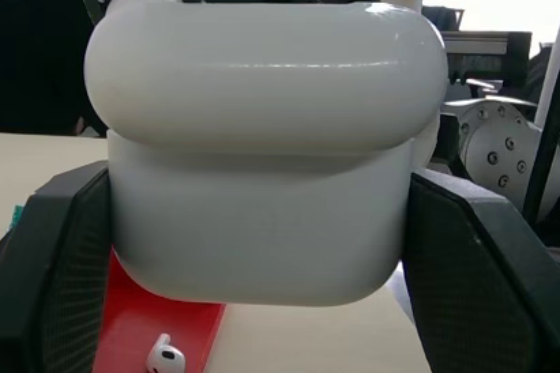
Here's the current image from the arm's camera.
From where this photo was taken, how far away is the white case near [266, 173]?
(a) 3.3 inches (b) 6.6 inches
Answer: a
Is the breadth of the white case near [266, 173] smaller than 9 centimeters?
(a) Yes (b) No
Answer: a
